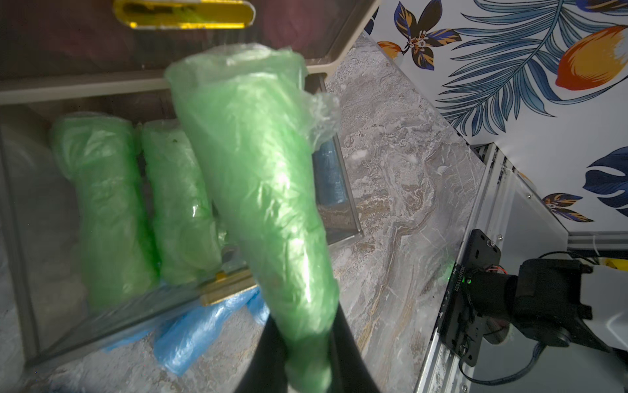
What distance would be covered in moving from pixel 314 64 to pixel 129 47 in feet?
0.34

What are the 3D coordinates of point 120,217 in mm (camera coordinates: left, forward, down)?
(116, 130, 12)

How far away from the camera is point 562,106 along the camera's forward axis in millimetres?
390

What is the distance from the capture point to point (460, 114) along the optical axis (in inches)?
19.82

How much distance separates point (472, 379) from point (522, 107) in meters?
0.46

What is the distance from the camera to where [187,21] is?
83 millimetres

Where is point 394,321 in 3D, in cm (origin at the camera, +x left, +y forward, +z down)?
(-11.5, 33.1, 16.8)

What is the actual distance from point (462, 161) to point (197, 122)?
51.8cm

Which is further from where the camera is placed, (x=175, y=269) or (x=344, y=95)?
(x=344, y=95)

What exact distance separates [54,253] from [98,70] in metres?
0.21

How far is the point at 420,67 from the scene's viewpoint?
1.570 ft

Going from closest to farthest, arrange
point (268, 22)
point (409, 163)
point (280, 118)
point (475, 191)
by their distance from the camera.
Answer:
1. point (280, 118)
2. point (268, 22)
3. point (409, 163)
4. point (475, 191)

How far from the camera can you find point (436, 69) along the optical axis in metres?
0.46

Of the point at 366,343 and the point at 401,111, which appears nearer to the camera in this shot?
the point at 366,343

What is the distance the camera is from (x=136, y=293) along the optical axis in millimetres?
128

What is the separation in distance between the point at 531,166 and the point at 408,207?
0.35 meters

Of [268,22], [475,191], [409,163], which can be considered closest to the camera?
[268,22]

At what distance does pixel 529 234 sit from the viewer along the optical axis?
48.7 centimetres

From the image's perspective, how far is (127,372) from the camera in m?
0.21

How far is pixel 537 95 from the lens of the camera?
1.304 feet

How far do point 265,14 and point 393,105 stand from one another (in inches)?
14.11

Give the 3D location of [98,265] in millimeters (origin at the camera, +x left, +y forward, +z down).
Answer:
(122, 124, 36)

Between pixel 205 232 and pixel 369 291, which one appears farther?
pixel 369 291
